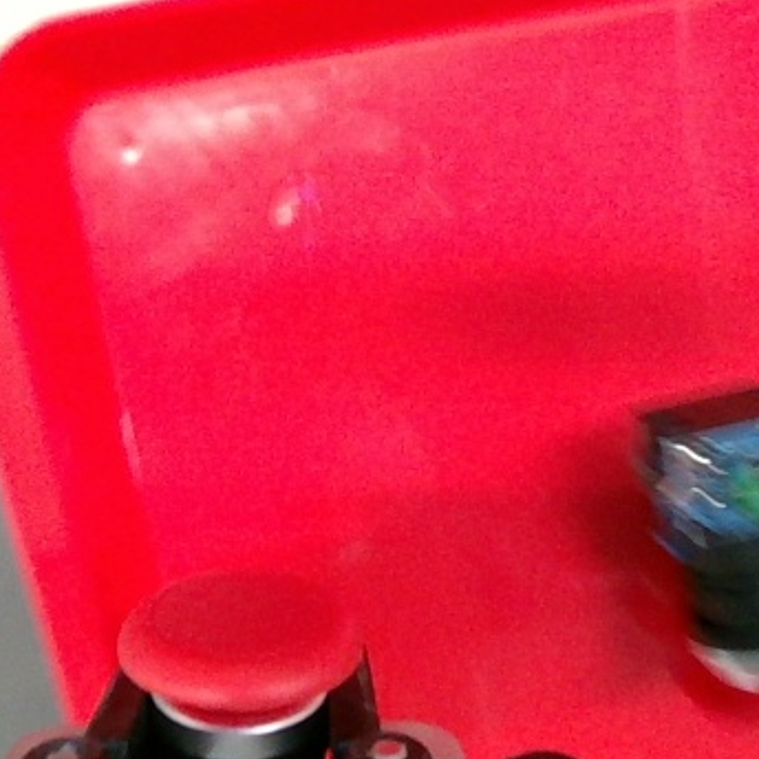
What depth would a depth sensor at the camera report for the red tray located at [336, 212]?
[1] 20.7 centimetres
[2] 29.8 centimetres
[3] 62.1 centimetres
[4] 43.0 centimetres
Answer:
[1] 20.7 centimetres
What depth would a depth sensor at the camera report for the red-capped button located at [234, 647]?
[1] 7.8 centimetres
[2] 13.0 centimetres
[3] 4.7 centimetres
Answer:
[2] 13.0 centimetres
Can you tell whether the red-capped button located at [234, 647] is broader than 7 centimetres?
[1] No
[2] Yes
Answer:
[1] No
